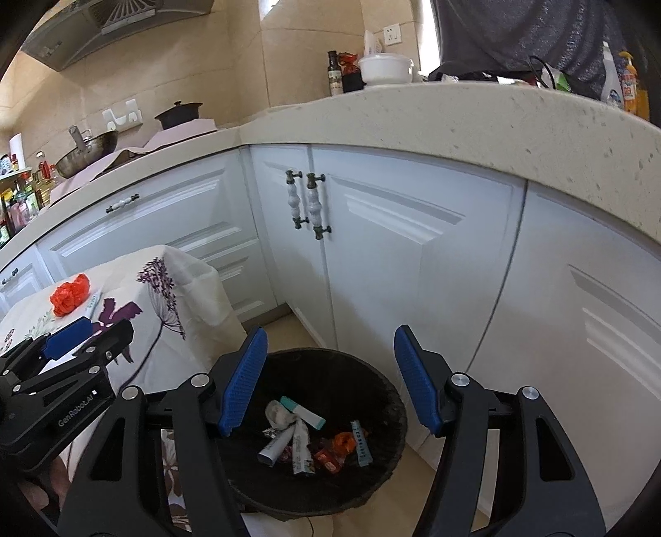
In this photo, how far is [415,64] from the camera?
64.7 centimetres

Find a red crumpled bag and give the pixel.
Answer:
(69, 294)

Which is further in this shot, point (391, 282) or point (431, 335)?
point (391, 282)

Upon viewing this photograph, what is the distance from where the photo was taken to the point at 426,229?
259 millimetres

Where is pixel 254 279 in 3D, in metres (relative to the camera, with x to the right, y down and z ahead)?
(-0.286, 0.048, 0.917)

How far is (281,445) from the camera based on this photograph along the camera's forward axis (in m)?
0.338

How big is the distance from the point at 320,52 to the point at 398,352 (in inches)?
40.22

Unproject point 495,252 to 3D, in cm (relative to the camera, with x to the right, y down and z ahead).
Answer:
(14.5, -1.2, 19.2)

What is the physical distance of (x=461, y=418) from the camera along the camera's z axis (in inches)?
2.20

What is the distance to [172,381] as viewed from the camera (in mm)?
285

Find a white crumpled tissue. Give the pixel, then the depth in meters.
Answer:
(278, 414), 0.391 meters

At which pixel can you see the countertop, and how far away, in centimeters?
(455, 116), 14.3 centimeters

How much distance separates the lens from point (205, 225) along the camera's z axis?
0.730m

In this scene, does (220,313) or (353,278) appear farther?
(220,313)

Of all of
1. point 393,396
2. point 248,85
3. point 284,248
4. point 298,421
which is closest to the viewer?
point 393,396

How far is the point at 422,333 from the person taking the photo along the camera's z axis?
0.328 metres

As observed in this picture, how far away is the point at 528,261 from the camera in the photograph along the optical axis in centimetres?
16.3

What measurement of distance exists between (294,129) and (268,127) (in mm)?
125

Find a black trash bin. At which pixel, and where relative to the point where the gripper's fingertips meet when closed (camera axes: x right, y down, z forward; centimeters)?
(384, 397), offset (7.5, 15.1, 19.6)

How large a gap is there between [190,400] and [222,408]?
0.035ft

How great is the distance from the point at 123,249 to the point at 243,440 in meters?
0.656
